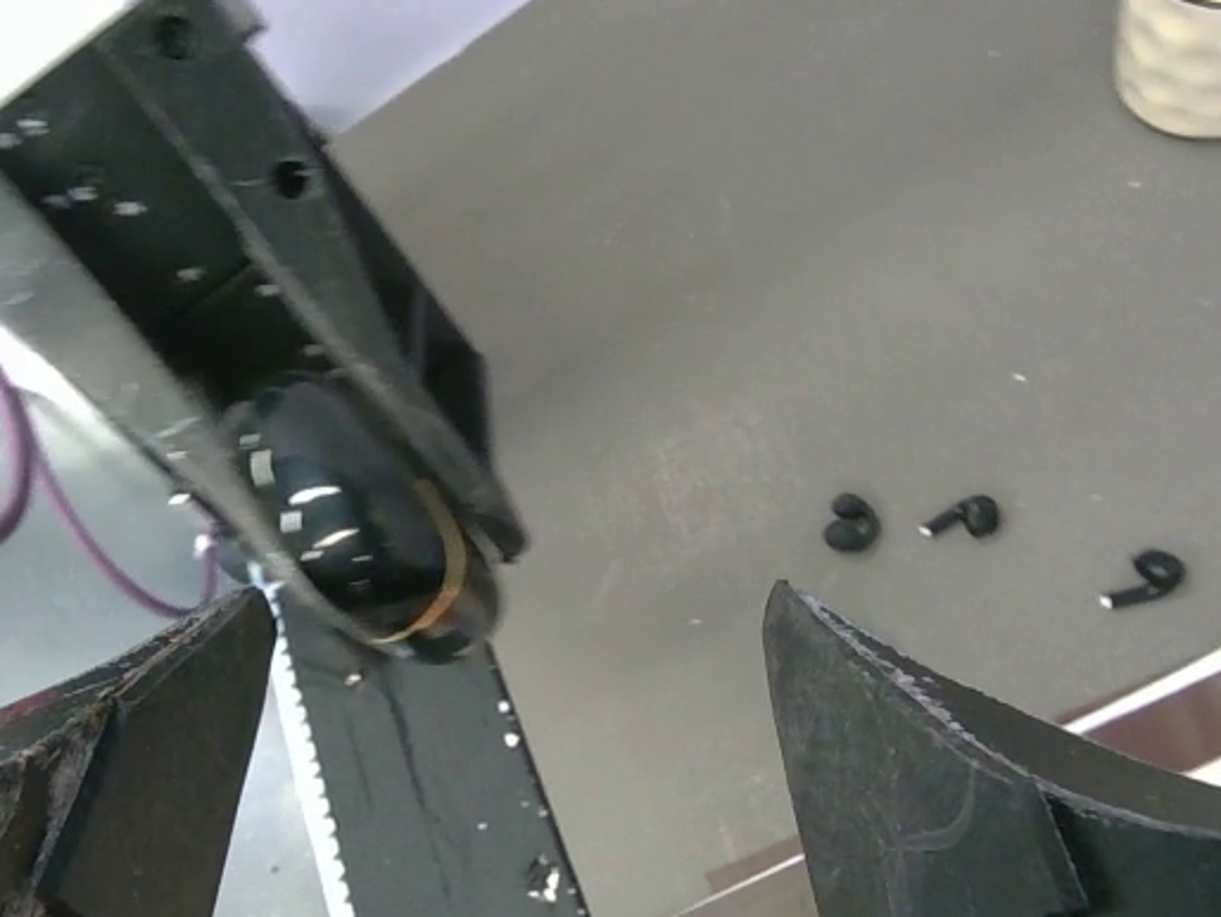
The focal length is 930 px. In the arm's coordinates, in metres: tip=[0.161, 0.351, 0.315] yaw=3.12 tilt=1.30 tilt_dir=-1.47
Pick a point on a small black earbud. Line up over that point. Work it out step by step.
Small black earbud: at (1162, 571)
Spot straight below the gripper: (518, 609)
Offset right in the picture ≈ 0.154 m
Offset up in the picture ≈ 0.072 m
Picture right, in the arm's axes = (cos(yaw), sin(yaw)) = (cos(3.12), sin(3.12)) = (-1.000, 0.022)
Picture up, in the arm's axes = (-sin(yaw), cos(yaw)) = (-0.022, -1.000)
Move = offset right * picture right + offset up * picture up = 0.154 * (-1.000, 0.022) + 0.072 * (-0.022, -1.000) = (-0.156, -0.069) m
Goal = tip + move = (0.161, 0.351) + (-0.156, -0.069) = (0.005, 0.282) m
Distance to move = sqrt((-0.156)^2 + (-0.069)^2) = 0.171 m
Already lined up (within 0.02 m)? 0.171 >= 0.02, so no
